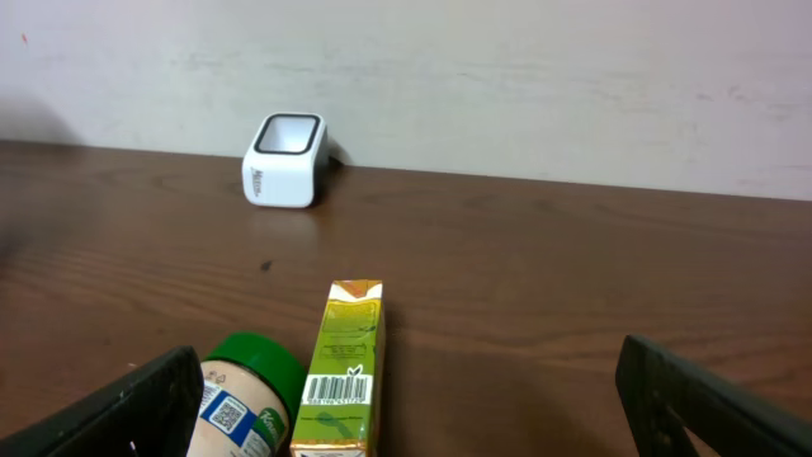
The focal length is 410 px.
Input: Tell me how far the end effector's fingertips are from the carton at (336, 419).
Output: 5.2 in
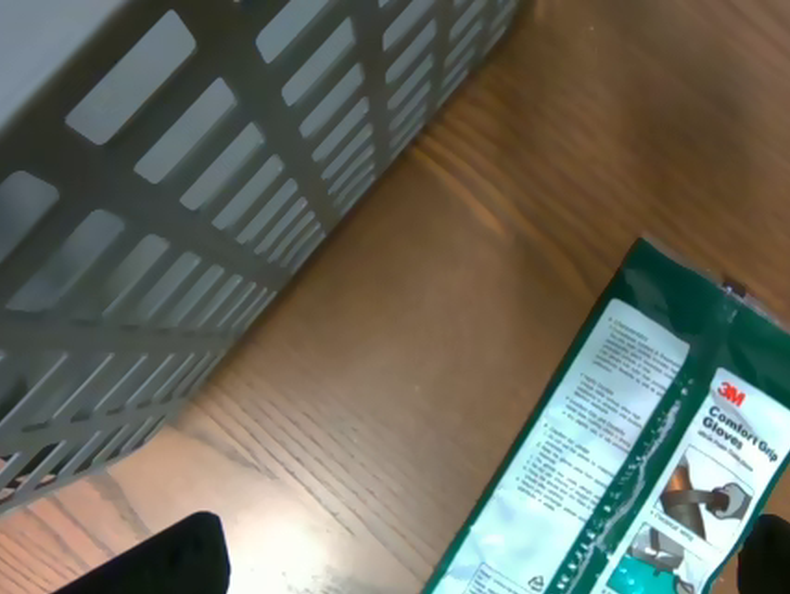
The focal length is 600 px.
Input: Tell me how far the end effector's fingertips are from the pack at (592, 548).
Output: 9.7 in
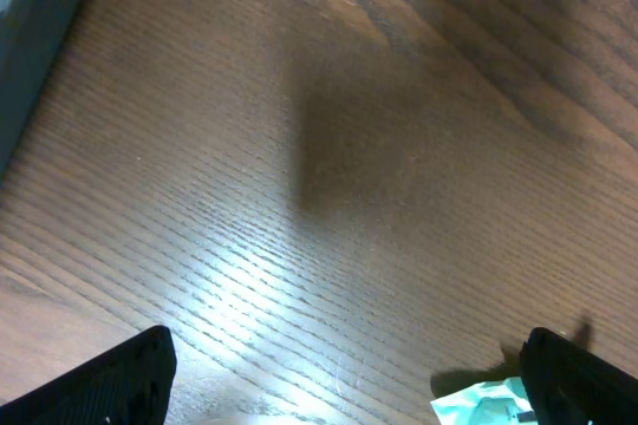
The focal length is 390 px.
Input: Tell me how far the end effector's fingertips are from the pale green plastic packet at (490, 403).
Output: 5.5 in
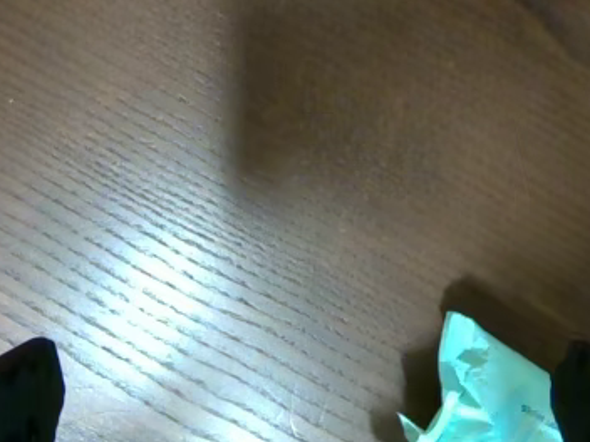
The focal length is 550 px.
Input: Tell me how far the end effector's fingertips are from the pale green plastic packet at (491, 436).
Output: 4.6 in
